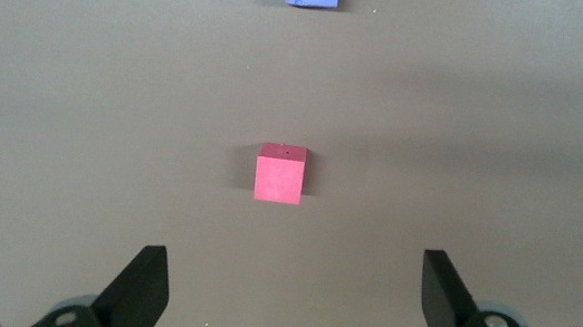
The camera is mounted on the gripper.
Operator: How far does the hand have to reach forward to get level with the red-pink cube?
[A] 15 inches
[B] 9 inches
Robot: A
